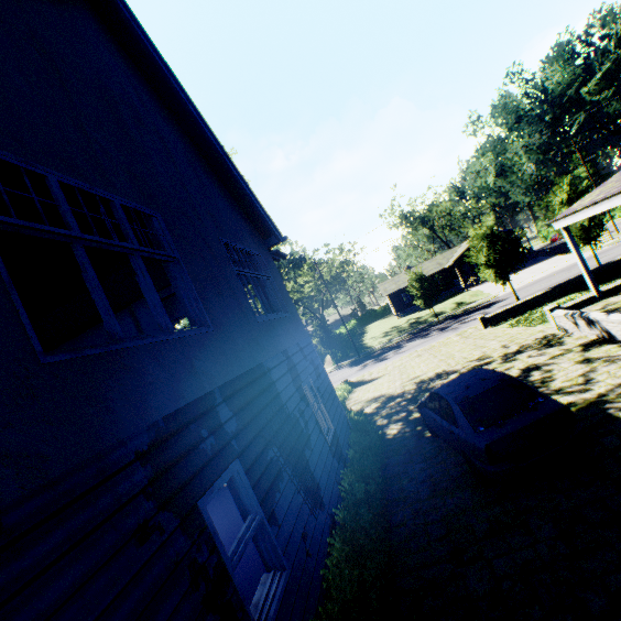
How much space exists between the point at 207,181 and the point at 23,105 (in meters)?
5.11

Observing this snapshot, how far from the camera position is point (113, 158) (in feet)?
17.1

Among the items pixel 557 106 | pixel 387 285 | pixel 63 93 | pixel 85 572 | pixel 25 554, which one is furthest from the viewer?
pixel 557 106

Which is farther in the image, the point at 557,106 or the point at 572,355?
the point at 557,106

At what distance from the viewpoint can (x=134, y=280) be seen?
11.8 meters

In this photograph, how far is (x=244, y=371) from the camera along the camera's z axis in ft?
19.6

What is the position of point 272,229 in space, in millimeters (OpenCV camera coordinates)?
(-1196, -2579, 11314)

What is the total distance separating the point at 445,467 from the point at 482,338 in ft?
45.1

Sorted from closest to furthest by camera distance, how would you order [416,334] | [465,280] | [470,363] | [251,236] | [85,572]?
[85,572] → [251,236] → [470,363] → [416,334] → [465,280]

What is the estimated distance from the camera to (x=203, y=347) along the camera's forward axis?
5089 mm

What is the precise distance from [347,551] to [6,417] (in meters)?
5.39

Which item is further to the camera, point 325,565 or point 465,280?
point 465,280

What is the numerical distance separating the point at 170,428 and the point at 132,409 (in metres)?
0.50

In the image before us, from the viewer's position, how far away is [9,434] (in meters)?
2.36

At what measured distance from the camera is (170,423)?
377cm

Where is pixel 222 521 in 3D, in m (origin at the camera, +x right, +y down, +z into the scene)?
(-2.36, 5.71, 9.58)

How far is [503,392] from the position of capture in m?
6.71

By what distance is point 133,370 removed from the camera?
364 cm

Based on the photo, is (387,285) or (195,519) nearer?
(195,519)

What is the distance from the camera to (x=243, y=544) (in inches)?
155

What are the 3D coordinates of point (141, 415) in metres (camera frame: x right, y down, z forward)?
(-1.63, 1.01, 3.45)

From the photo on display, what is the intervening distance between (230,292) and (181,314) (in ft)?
23.8

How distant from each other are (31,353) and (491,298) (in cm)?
3898
